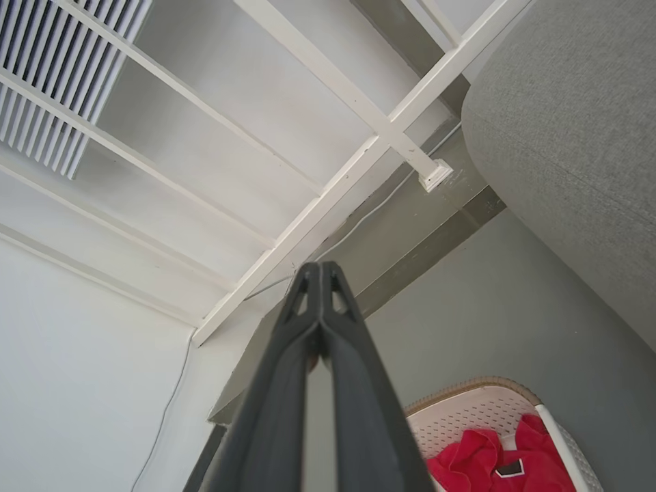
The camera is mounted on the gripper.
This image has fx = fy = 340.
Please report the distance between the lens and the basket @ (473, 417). 43.8 centimetres
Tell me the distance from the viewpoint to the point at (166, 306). 94.7 centimetres
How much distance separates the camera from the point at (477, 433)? 44.5 centimetres
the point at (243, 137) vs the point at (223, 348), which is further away the point at (223, 348)
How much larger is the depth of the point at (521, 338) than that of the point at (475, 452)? 8.1 centimetres
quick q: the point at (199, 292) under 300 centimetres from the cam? yes
